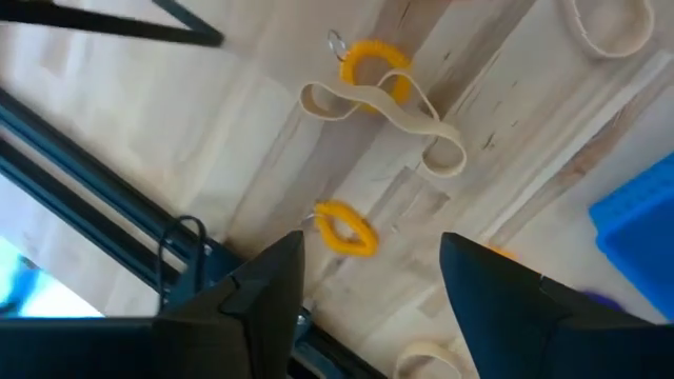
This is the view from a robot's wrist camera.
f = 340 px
If you stretched a string from the yellow coil at (370,64) straight to the black frame rail at (179,247), how long would it be? (Unit: centimeters) Answer: About 24.8 centimetres.
Compare the yellow coil at (370,64) with the black frame rail at (179,247): which one is closer to the camera? Answer: The yellow coil.
Which of the two, the spot at pixel (517,192) or the spot at pixel (655,271), is further from the camera? Answer: The spot at pixel (517,192).
